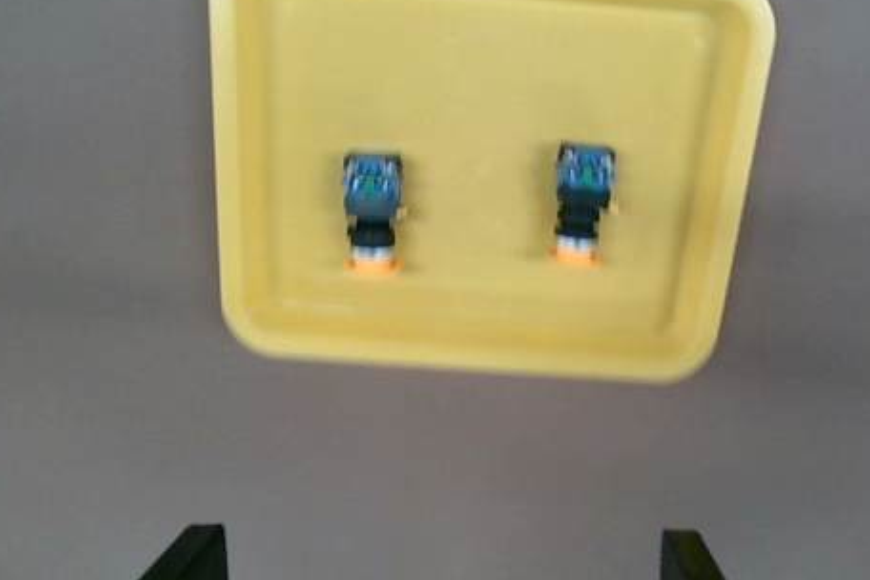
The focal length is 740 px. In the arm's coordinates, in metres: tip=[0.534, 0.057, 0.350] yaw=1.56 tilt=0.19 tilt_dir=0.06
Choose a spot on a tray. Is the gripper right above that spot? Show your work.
Tray: at (277, 105)
Going straight down, the gripper lands at: (472, 210)
Error right in the image ≈ -0.124 m
Error up in the image ≈ 0.071 m
Image right, in the arm's axes = (cos(yaw), sin(yaw)) = (cos(1.56), sin(1.56)) = (0.011, 1.000)
Image up, in the arm's axes = (-sin(yaw), cos(yaw)) = (-1.000, 0.011)
Move = error right · image right + error up · image up = -0.124 · (0.011, 1.000) + 0.071 · (-1.000, 0.011) = (-0.072, -0.123) m
New position = tip + move = (0.534, 0.057) + (-0.072, -0.123) = (0.462, -0.066) m
Distance to move = √((-0.072)² + (-0.123)²) = 0.143 m
Lined up (within 0.02 m)? 0.143 ≥ 0.02, so no
